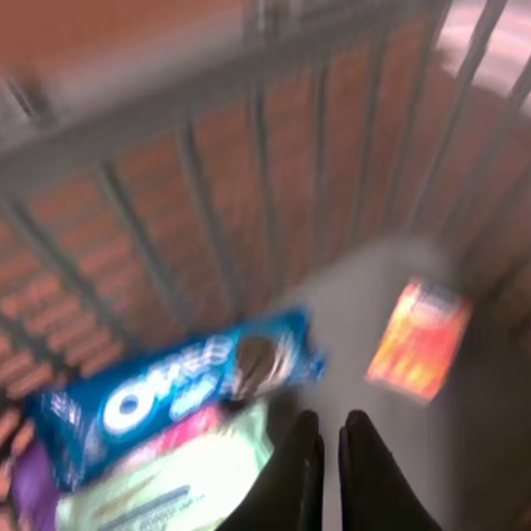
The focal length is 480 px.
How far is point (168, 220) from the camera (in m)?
0.237
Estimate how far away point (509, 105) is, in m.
0.291
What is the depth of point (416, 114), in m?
0.302
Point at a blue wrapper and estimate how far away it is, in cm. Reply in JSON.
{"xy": [99, 415], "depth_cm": 27.4}
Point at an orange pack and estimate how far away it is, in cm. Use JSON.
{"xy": [410, 363], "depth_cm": 36.9}
